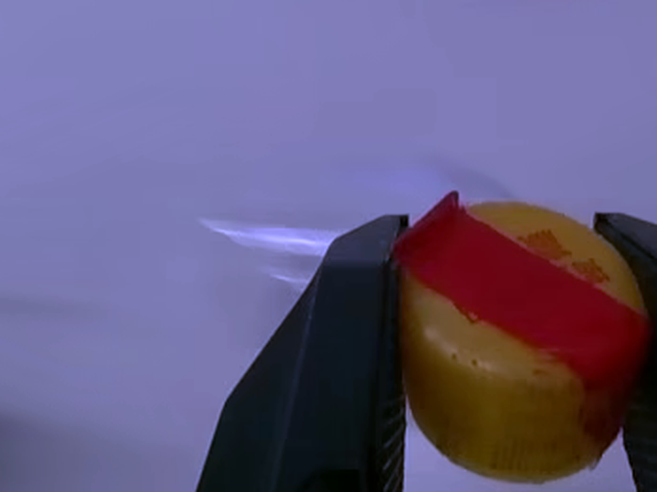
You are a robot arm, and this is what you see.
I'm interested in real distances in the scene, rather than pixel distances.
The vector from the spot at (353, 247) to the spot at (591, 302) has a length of 2.6 cm.
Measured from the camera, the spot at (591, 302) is 7.3 cm away.
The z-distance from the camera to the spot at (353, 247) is 8.4 cm.
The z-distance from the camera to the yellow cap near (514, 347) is 7.0 cm.
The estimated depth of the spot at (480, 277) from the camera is 7.7 cm.
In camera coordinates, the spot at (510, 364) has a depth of 6.9 cm.
